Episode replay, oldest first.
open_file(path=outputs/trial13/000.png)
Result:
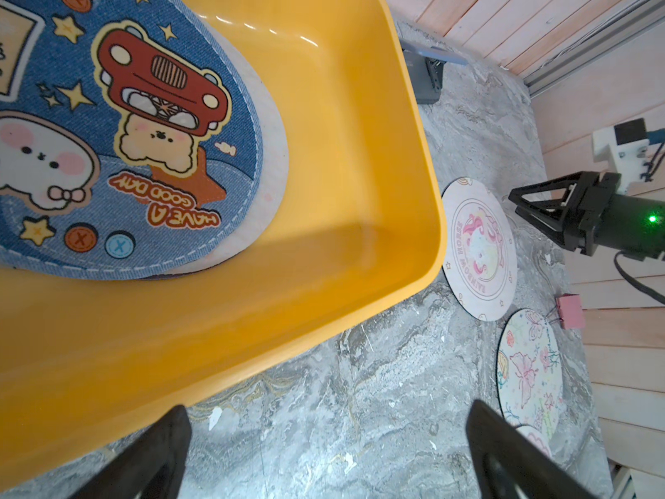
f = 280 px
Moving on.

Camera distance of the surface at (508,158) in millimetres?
448 mm.
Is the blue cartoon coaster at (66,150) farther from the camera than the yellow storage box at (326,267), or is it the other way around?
The yellow storage box.
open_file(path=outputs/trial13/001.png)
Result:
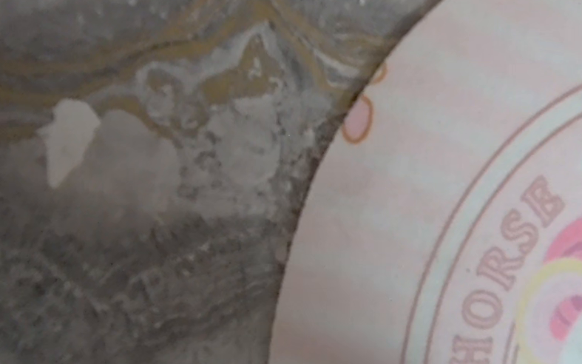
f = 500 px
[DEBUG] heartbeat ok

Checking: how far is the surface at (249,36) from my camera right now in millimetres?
85 mm.
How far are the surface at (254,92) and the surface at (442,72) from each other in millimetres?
33 mm.
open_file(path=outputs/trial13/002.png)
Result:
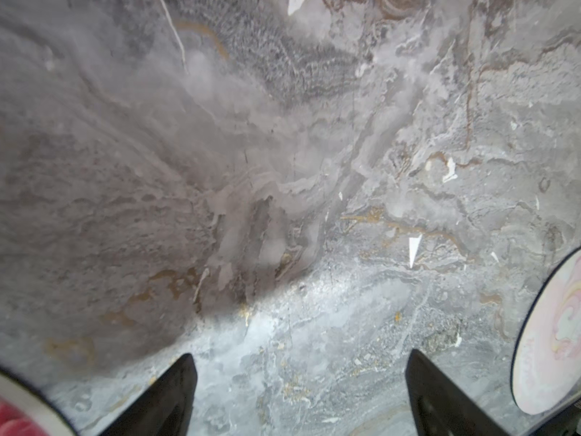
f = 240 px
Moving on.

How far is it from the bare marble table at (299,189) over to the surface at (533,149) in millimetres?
176 mm.
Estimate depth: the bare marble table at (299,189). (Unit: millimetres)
112 mm.
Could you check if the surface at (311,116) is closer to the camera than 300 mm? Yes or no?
Yes.
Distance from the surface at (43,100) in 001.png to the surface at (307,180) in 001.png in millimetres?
40 mm.
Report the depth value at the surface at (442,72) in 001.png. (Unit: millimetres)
87 mm.
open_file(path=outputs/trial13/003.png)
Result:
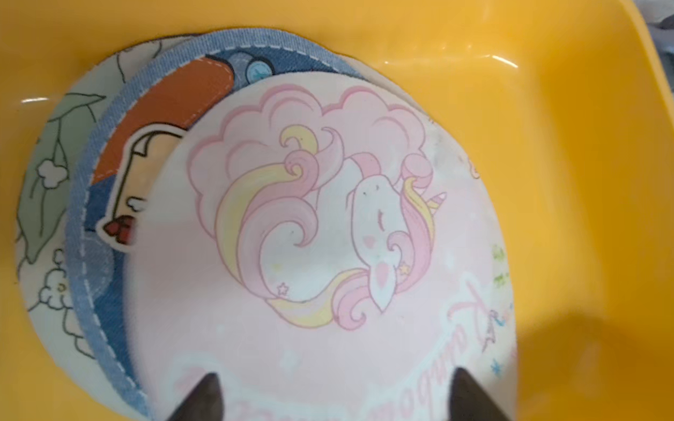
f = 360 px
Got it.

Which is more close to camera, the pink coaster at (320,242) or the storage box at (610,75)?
The pink coaster.
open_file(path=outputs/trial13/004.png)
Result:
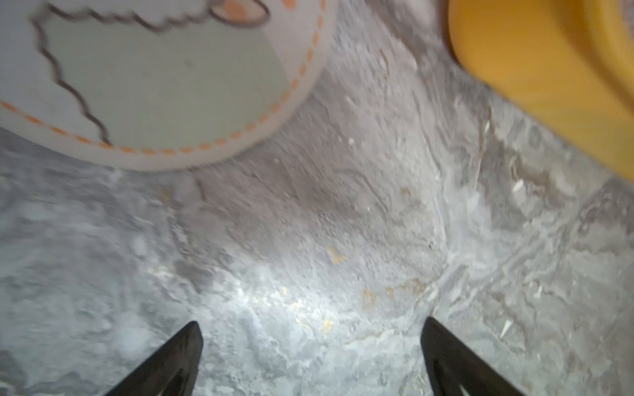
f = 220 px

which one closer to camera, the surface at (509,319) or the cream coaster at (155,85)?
The cream coaster at (155,85).
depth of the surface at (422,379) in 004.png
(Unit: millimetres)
187 mm.
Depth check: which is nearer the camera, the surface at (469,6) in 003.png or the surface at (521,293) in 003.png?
The surface at (469,6) in 003.png.
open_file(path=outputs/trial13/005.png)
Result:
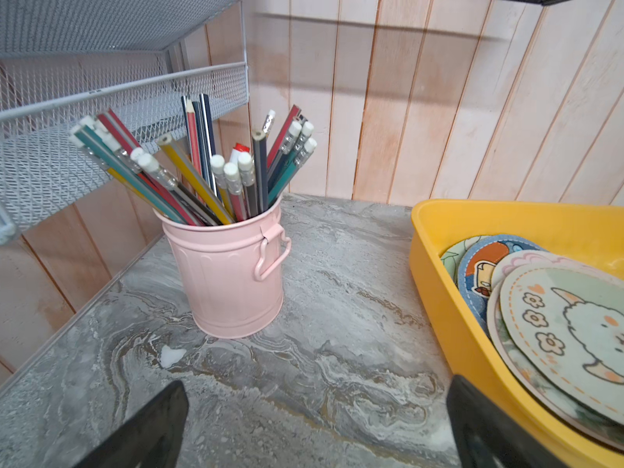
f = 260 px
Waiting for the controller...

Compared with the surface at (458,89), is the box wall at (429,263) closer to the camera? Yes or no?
Yes.
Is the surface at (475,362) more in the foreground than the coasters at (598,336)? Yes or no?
Yes.
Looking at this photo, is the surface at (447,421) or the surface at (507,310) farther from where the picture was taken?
The surface at (507,310).
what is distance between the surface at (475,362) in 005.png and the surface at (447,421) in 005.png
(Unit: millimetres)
56 mm.
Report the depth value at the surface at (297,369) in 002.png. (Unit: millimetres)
131 mm.
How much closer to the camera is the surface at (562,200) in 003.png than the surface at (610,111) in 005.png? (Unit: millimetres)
126 mm.
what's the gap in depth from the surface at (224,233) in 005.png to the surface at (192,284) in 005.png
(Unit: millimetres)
36 mm.
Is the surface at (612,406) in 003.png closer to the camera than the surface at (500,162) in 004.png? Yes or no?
No.
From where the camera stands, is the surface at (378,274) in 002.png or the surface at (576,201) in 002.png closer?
The surface at (378,274) in 002.png.
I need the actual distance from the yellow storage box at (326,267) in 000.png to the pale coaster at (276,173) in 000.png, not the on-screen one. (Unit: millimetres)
81 mm.
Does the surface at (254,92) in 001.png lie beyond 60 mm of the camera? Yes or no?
Yes.
